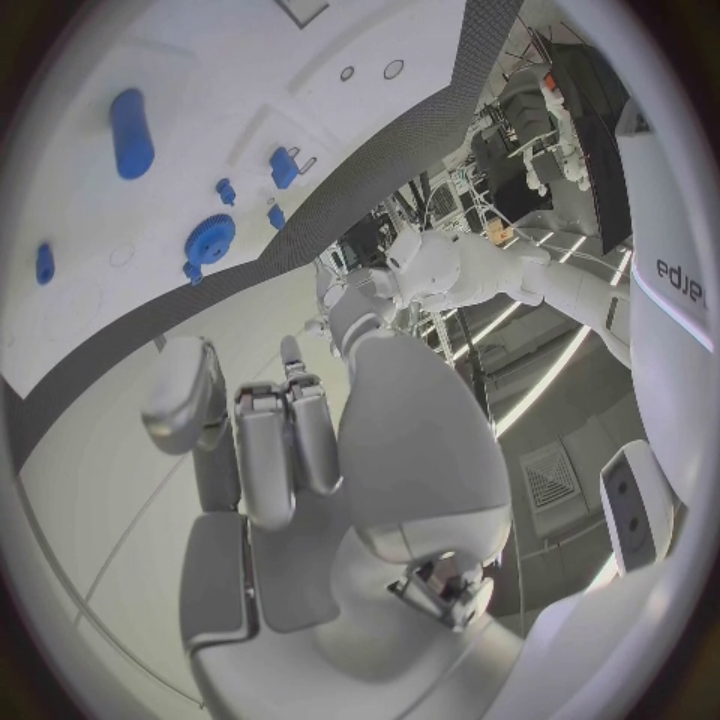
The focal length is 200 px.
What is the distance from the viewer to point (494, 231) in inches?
118.94

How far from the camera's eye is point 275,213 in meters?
0.236

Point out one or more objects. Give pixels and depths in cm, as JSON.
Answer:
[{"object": "gear", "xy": [209, 239], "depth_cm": 16.8}]

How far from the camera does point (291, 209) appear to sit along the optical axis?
278 millimetres

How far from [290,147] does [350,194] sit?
0.264m

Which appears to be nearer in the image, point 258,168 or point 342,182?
point 258,168

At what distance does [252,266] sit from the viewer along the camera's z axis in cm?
37.7

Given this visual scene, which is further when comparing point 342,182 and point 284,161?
point 342,182

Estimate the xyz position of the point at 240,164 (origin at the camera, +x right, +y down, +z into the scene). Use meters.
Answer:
(-0.096, -0.134, 0.125)

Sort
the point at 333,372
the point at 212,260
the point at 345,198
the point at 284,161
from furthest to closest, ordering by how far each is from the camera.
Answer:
the point at 333,372, the point at 345,198, the point at 212,260, the point at 284,161

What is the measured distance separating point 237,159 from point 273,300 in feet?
3.856

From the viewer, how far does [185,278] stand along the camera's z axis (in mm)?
207

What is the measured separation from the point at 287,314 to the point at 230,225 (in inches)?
43.98

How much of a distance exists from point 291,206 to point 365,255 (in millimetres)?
1783

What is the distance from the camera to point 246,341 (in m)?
1.064

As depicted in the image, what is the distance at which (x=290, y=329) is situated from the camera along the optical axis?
1250 mm

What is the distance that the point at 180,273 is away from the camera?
0.626 feet

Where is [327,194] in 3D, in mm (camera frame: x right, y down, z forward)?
(-46, -239, 314)
